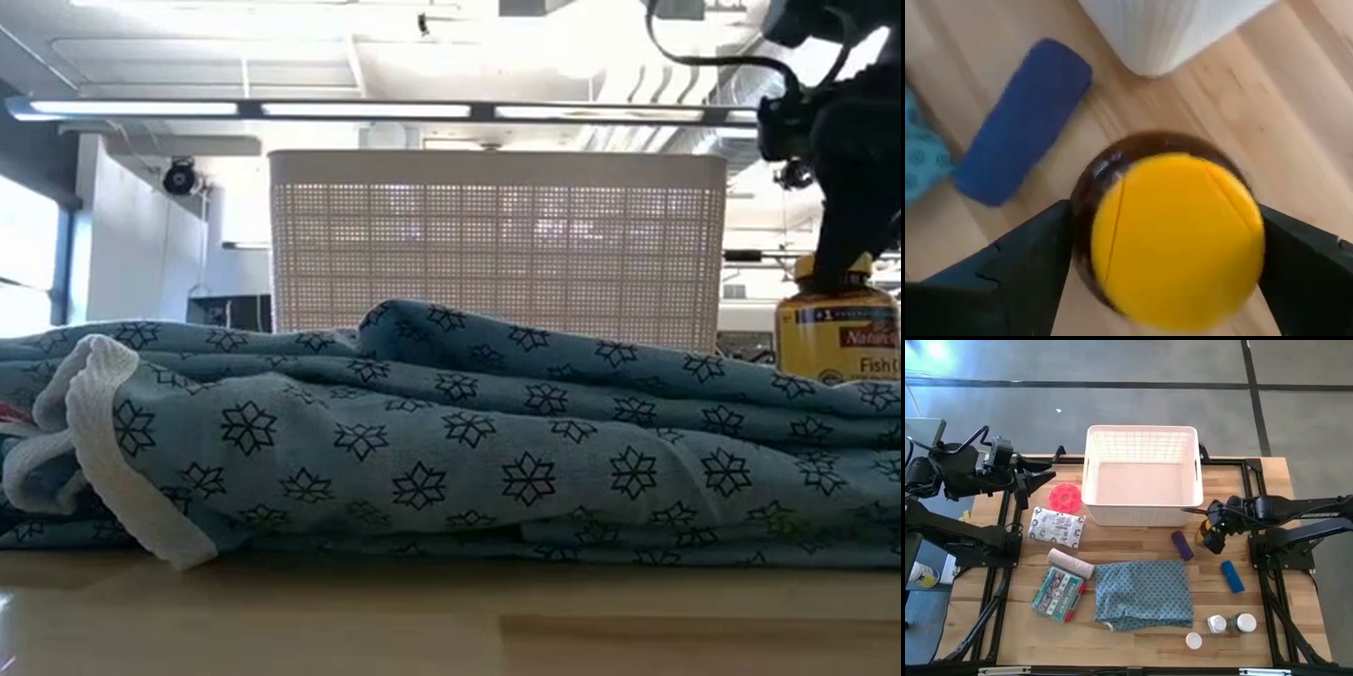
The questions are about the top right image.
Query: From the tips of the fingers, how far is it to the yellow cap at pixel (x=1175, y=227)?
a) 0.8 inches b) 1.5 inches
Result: a)
